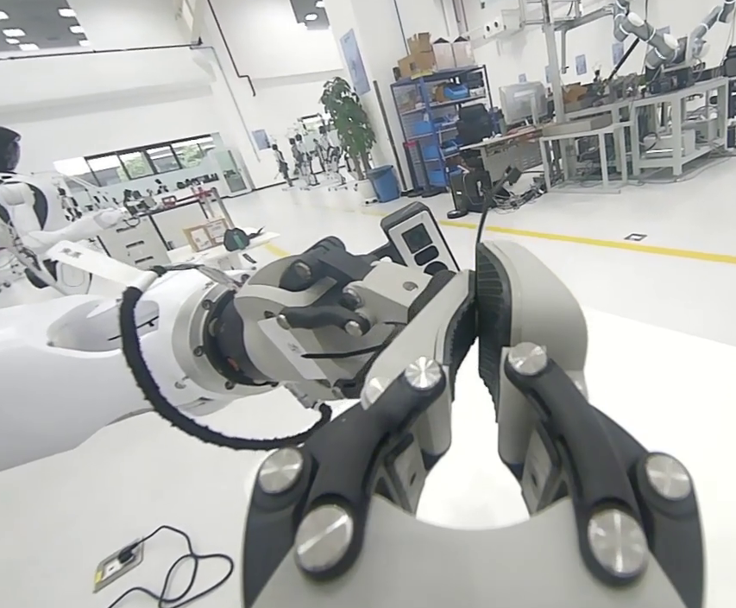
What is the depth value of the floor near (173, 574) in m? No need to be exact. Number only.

1.4

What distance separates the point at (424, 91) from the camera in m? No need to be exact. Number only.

4.4

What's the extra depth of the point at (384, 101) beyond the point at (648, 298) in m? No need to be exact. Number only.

2.9

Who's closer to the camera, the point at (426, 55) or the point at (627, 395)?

point at (627, 395)

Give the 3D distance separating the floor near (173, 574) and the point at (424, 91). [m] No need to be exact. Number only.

4.6

